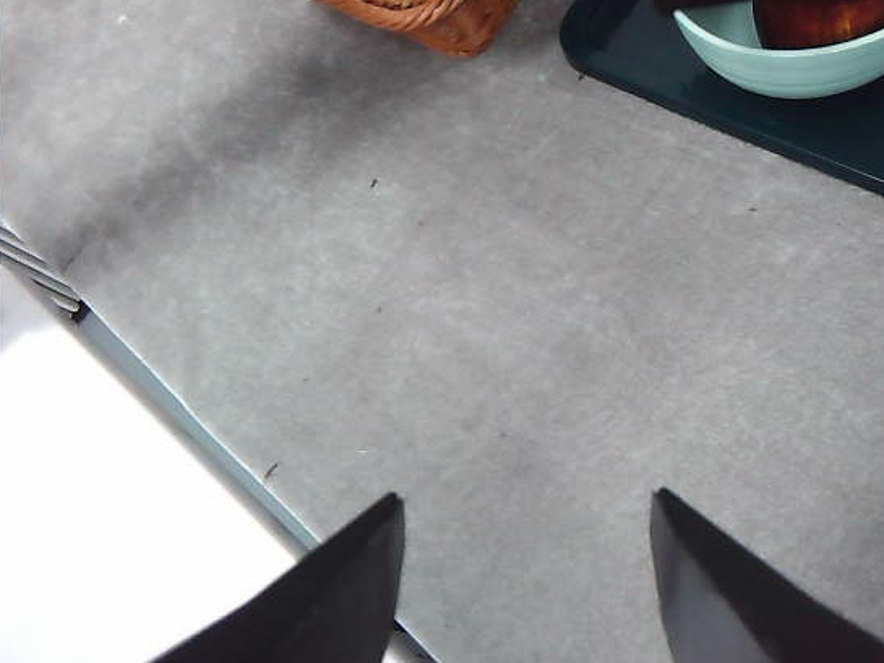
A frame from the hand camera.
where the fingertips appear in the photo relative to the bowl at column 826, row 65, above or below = below
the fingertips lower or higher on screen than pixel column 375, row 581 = higher
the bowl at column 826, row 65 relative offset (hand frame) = right by 10.9cm, up by 6.9cm and forward by 18.0cm
